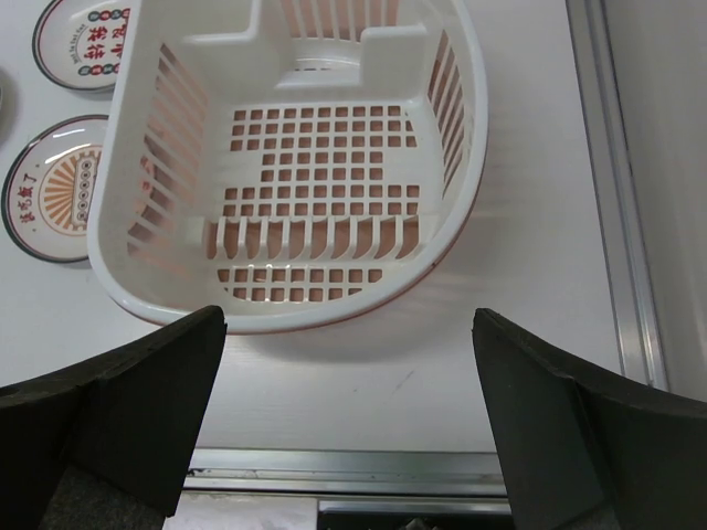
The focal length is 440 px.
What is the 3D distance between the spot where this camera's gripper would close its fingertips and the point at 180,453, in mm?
64

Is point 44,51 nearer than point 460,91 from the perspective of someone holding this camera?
No

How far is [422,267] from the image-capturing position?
12.73 inches

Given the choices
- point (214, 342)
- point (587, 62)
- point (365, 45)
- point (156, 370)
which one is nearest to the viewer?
point (156, 370)

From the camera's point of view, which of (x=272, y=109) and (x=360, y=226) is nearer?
(x=360, y=226)

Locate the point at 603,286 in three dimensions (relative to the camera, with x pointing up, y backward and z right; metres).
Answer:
(-0.027, -0.474, 0.265)

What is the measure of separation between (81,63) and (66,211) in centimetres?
22.2

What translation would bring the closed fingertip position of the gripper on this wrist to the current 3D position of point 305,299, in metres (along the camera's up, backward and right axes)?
(-0.023, -0.333, -0.058)

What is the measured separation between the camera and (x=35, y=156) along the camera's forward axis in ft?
1.810

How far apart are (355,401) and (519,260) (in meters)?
0.240

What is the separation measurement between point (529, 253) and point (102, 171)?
433mm

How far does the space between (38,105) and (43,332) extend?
318 mm

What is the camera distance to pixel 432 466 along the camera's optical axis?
440 mm

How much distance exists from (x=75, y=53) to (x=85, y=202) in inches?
9.17

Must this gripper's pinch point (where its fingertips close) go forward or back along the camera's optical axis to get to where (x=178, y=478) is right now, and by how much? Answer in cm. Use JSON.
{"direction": "back", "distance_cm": 3.5}

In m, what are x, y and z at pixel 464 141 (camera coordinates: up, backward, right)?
(0.106, -0.381, 0.089)

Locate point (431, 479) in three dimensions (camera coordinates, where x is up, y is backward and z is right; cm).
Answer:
(-22.1, -43.7, 6.9)

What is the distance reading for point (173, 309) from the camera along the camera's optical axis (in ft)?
1.079

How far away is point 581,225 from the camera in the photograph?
49.3 cm

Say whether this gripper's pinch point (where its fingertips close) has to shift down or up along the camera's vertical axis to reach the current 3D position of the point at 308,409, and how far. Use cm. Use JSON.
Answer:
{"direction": "down", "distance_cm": 13.8}

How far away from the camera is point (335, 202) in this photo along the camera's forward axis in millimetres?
507

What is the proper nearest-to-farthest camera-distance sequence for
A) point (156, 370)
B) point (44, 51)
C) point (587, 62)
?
point (156, 370)
point (587, 62)
point (44, 51)

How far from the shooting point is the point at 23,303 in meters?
0.513

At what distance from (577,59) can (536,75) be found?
6.3 cm

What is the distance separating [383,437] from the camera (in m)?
0.449

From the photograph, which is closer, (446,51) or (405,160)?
(446,51)

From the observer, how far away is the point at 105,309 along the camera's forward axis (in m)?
0.505
